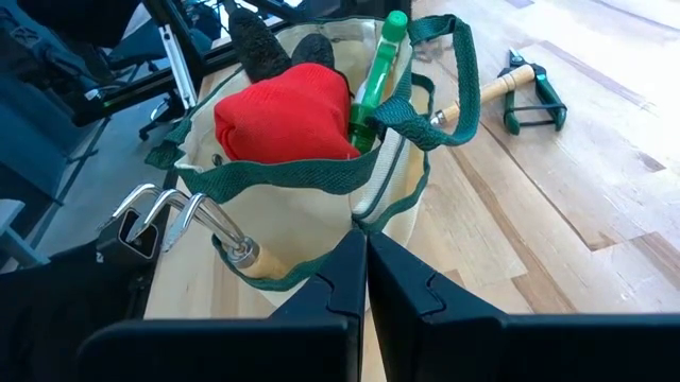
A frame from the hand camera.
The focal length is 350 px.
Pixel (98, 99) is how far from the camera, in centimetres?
Close to 68.3 centimetres.
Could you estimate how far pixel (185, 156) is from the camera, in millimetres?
Pixel (185, 156) sits about 191 millimetres away.
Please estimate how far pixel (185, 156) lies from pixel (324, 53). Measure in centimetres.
It comes to 12.2 centimetres.
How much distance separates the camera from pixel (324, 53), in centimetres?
Around 24.7 centimetres.
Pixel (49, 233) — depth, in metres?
Close to 2.011 metres.
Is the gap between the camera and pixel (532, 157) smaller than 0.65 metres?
yes
